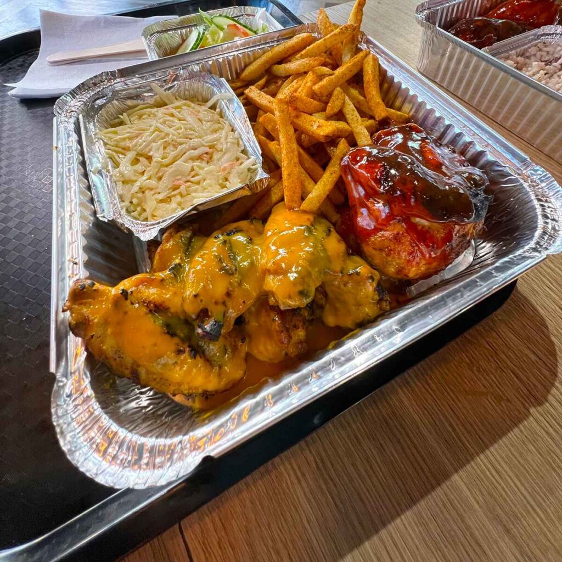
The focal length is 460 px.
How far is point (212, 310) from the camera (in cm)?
20.9
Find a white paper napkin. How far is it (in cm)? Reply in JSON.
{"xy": [74, 40], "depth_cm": 43.0}
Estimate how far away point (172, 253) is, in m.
0.242
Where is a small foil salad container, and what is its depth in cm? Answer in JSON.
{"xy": [185, 24], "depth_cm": 41.8}
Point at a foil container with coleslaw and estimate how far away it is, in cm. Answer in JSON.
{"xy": [138, 96], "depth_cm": 31.7}
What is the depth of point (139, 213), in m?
0.263
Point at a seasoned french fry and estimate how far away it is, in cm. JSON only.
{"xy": [288, 156], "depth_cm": 26.5}
